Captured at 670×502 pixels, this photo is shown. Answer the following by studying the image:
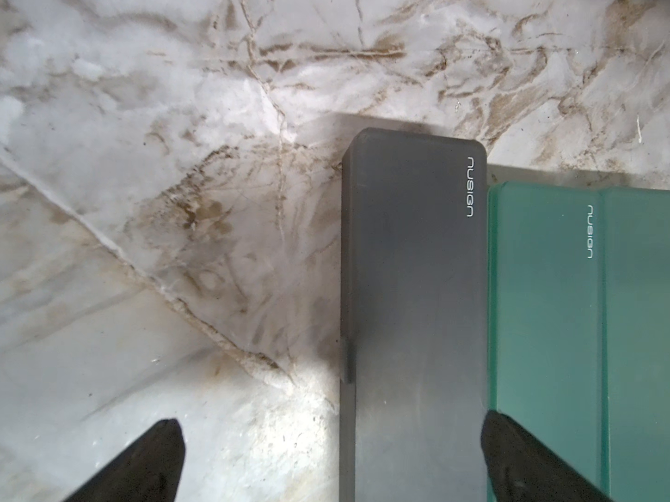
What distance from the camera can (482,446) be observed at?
96mm

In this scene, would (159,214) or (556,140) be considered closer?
(159,214)

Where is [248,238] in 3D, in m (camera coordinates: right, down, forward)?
(-0.041, -0.005, 0.147)

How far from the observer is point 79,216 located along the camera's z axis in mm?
130

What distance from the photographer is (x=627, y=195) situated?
0.569ft

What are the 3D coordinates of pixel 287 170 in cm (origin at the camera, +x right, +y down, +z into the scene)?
(-2.3, -3.7, 15.3)

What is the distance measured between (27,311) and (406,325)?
15.6 centimetres

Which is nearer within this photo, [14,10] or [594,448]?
[14,10]

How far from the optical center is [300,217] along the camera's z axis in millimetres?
154

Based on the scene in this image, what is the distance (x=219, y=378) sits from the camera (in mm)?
142

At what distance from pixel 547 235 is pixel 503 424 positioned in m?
0.109

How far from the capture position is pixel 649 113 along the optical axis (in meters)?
0.217

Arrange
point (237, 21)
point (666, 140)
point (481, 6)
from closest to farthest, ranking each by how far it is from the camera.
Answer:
point (237, 21) → point (481, 6) → point (666, 140)

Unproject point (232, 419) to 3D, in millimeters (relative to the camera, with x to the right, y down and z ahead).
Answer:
(-47, 73, 143)

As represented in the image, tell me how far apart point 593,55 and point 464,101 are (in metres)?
0.106

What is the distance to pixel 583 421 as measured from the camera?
0.160 metres

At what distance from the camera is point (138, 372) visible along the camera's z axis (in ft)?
0.438

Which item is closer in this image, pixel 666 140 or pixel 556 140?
pixel 556 140

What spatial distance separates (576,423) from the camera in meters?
0.159

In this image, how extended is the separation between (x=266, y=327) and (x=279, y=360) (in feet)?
0.054

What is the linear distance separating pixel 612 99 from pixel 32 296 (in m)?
0.336

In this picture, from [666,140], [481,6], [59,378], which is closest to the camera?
[59,378]

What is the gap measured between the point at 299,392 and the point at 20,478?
114mm
